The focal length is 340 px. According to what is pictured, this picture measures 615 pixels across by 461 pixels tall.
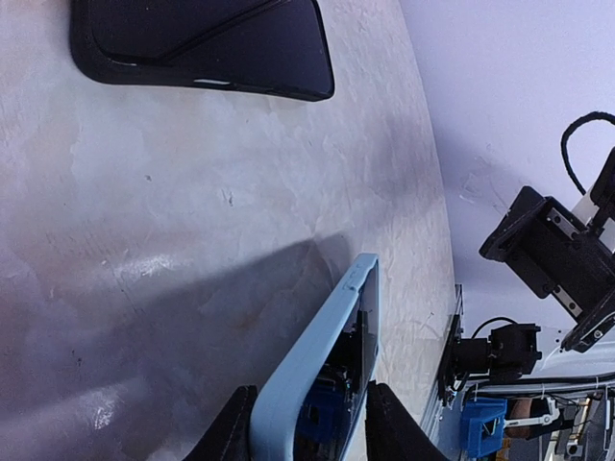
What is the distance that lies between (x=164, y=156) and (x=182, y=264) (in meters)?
0.036

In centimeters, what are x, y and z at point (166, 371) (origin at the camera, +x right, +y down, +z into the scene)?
(-4.5, 4.4, 9.4)

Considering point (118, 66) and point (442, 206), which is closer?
point (118, 66)

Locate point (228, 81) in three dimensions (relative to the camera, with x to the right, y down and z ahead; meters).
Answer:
(-0.031, -0.057, 0.119)

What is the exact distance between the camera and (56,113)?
7.0cm

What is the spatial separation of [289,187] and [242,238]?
4.3 centimetres

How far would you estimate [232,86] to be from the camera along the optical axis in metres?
0.125

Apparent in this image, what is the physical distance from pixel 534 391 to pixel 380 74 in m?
0.788

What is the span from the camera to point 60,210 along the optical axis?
7.1cm

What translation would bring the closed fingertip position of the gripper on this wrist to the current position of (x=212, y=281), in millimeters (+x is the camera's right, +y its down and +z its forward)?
(-35, -33, 22)

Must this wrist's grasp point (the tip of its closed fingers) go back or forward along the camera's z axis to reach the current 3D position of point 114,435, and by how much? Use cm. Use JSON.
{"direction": "back", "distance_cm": 2.0}

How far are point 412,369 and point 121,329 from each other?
314mm

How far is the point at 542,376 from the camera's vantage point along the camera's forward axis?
25.14 inches

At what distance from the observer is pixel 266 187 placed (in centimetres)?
14.8

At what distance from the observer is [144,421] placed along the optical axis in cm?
8.4

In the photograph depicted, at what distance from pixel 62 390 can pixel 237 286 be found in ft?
0.245

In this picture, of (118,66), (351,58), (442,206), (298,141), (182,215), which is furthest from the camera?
(442,206)

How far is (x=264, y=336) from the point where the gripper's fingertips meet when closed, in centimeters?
4.8

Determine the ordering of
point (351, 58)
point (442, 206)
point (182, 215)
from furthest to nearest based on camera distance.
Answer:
point (442, 206) > point (351, 58) > point (182, 215)

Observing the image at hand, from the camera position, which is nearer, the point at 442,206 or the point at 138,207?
the point at 138,207

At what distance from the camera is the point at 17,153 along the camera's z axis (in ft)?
0.200

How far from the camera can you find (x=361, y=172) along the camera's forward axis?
24.7 centimetres

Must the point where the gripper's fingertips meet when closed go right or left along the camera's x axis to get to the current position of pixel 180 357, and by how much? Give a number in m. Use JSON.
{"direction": "left", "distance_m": 0.043}

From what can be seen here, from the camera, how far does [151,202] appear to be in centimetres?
9.7

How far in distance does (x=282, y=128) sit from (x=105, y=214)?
102 millimetres

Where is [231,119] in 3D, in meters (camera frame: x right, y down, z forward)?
(-0.032, -0.046, 0.132)

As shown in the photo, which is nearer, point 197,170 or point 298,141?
point 197,170
